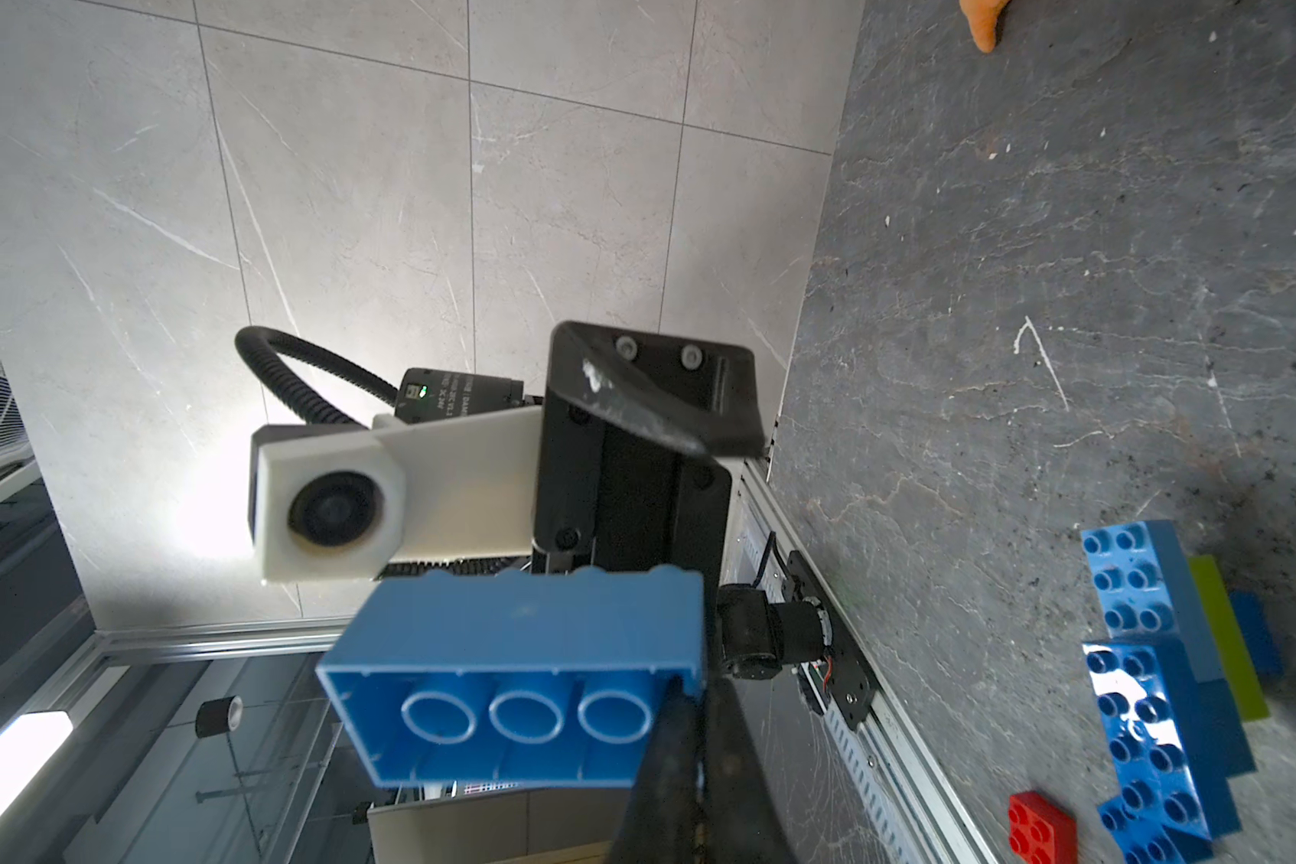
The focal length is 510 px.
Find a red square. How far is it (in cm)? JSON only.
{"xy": [1041, 824], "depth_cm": 32.0}
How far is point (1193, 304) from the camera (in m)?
0.268
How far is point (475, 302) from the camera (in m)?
0.727
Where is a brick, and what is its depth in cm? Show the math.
Pixel: (516, 663)
Edges: (321, 683), (704, 675)
Apparent span = √((704 - 321)² + (683 - 675)²) = 383 px
Actual span ≈ 7.4 cm
Depth = focal length · actual span / apparent span = 510 · 7.4 / 383 = 9.9 cm
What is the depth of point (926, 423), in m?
0.456
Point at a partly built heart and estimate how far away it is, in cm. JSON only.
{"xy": [1169, 701], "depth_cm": 20.7}
